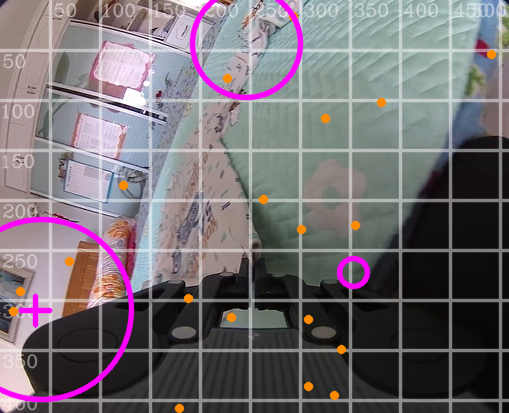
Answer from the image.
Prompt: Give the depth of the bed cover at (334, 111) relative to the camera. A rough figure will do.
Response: 151 millimeters.

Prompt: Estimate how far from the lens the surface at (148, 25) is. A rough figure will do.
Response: 1907 millimeters.

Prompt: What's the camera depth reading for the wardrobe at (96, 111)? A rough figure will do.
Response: 1878 millimeters.

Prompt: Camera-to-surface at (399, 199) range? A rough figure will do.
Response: 100 millimeters.

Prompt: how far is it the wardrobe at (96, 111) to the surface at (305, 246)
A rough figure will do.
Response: 2606 millimeters.

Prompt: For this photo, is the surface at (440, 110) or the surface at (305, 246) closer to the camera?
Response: The surface at (440, 110).

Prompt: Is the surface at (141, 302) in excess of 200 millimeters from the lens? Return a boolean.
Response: False

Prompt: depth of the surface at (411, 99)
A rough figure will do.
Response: 97 millimeters.

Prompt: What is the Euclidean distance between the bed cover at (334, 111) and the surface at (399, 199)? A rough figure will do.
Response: 82 millimeters.

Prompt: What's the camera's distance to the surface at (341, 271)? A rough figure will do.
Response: 124 millimeters.

